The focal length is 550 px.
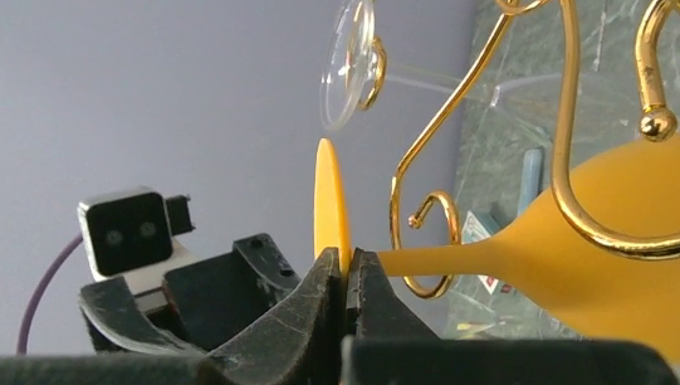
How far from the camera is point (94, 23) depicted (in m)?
0.716

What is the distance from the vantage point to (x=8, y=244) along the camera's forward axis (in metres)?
0.684

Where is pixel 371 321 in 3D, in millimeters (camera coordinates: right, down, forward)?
(5, 22, 91)

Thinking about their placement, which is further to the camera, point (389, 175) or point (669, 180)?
point (389, 175)

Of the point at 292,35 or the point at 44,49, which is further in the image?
the point at 292,35

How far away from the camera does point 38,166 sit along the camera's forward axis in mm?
694

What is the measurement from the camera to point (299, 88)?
78.9cm

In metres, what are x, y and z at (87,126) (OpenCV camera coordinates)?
(-0.319, -0.084, 0.710)

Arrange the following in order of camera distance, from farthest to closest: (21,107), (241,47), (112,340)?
(241,47), (21,107), (112,340)

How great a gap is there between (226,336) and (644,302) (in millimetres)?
190

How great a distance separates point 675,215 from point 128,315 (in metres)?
0.219

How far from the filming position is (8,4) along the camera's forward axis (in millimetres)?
690

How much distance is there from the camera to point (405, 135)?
32.82 inches

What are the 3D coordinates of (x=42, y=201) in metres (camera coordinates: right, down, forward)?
(-0.367, 0.012, 0.694)

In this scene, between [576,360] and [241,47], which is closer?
[576,360]

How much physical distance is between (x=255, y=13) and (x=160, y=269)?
55.6cm

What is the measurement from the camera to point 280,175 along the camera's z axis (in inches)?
30.60

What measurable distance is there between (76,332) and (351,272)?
2.280 ft

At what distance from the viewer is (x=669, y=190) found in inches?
6.03

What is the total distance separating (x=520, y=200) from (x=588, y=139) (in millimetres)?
115

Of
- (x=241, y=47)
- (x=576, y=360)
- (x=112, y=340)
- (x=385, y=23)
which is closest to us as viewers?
(x=576, y=360)

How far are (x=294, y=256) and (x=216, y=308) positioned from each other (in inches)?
19.70

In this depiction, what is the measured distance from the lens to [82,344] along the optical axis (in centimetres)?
71.1
